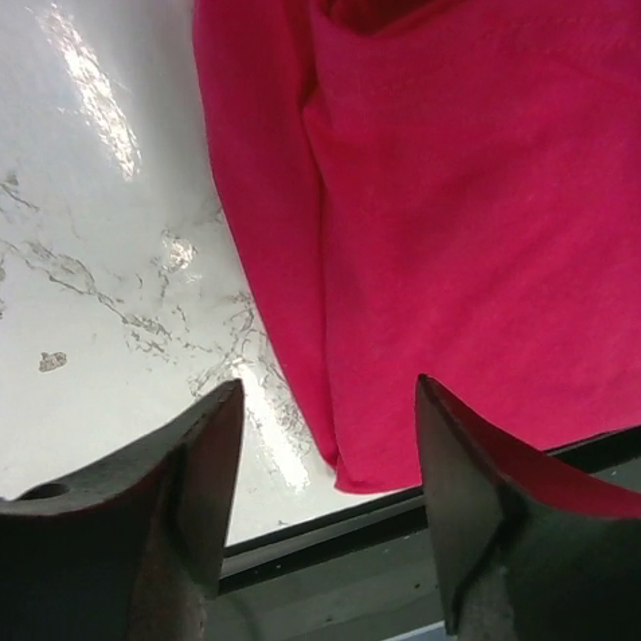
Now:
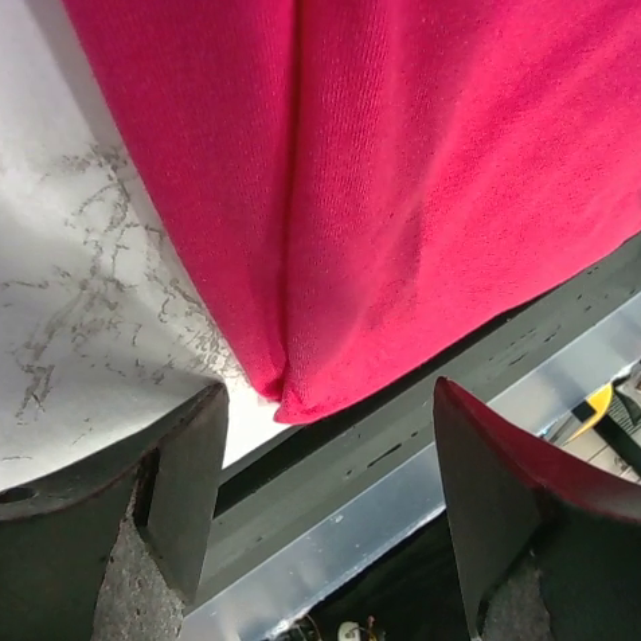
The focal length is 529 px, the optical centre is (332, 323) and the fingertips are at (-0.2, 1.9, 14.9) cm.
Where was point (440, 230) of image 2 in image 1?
[440, 368]
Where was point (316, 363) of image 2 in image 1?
[352, 440]
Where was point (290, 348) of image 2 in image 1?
[336, 426]
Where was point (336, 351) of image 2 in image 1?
[367, 435]
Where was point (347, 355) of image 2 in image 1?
[383, 443]
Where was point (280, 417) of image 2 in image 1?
[337, 484]
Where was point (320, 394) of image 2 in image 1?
[365, 471]
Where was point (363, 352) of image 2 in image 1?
[398, 445]
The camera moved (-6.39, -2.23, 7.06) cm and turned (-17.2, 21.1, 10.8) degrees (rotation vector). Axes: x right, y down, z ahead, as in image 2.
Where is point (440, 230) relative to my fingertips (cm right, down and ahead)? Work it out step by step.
Match in image 1: (440, 368)
Lens distortion: small
With the camera's turn undone = (440, 368) rotated by (17.2, -21.1, -10.8) degrees = (234, 204)
Disparity in x = 234 − 440 = -206 px
Pixels from centre = 234 − 332 = -98 px
Depth = (focal length × move right − pixels from centre × move ahead) ÷ disparity = (529 × (-6.39) − (-98) × 7.06) ÷ (-206) = (-3380.31 − (-691.88)) ÷ (-206) = -2688.43 ÷ (-206) = 13.1 cm
Right of the camera = (x − centre x) × depth ÷ focal length = (440 − 332) × 13.1 ÷ 529 = 2.7 cm
Down from the camera = (y − centre y) × depth ÷ focal length = (230 − 323) × 13.1 ÷ 529 = -2.3 cm
From the fingertips = (right, down, depth) − fingertips = (2.7, -2.3, 13.1) − (-0.2, 1.9, 14.9) = (2.9, -4.2, -1.8) cm
Between the fingers? no
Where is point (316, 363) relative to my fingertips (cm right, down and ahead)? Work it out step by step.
Match in image 1: (352, 440)
Lens distortion: small
With the camera's turn undone = (352, 440) rotated by (17.2, -21.1, -10.8) degrees = (159, 293)
Disparity in x = 159 − 316 = -157 px
Pixels from centre = 159 − 332 = -173 px
Depth = (focal length × move right − pixels from centre × move ahead) ÷ disparity = (529 × (-6.39) − (-173) × 7.06) ÷ (-157) = (-3380.31 − (-1221.38)) ÷ (-157) = -2158.93 ÷ (-157) = 13.8 cm
Right of the camera = (x − centre x) × depth ÷ focal length = (316 − 332) × 13.8 ÷ 529 = -0.4 cm
Down from the camera = (y − centre y) × depth ÷ focal length = (363 − 323) × 13.8 ÷ 529 = 1.0 cm
From the fingertips = (right, down, depth) − fingertips = (-0.4, 1.0, 13.8) − (-0.2, 1.9, 14.9) = (-0.2, -0.9, -1.1) cm
Between the fingers? maybe
